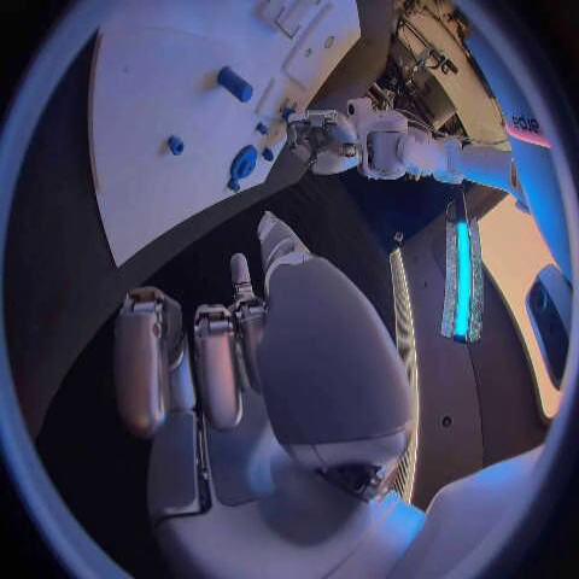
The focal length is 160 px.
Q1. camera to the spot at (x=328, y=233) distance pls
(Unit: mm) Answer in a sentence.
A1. The z-distance from the camera to the spot at (x=328, y=233) is 1556 mm.

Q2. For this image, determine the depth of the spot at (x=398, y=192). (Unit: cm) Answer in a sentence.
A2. Measured from the camera, the spot at (x=398, y=192) is 222.0 cm away.

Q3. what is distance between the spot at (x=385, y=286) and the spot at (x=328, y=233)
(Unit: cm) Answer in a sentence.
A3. The actual distance between the spot at (x=385, y=286) and the spot at (x=328, y=233) is close to 119.3 cm.

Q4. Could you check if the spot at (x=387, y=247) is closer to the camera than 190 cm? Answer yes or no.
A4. No.

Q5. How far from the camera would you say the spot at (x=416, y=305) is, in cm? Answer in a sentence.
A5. The depth of the spot at (x=416, y=305) is 169.9 cm.

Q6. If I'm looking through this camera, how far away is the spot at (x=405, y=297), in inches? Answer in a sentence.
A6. The distance from the camera to the spot at (x=405, y=297) is 76.1 in.

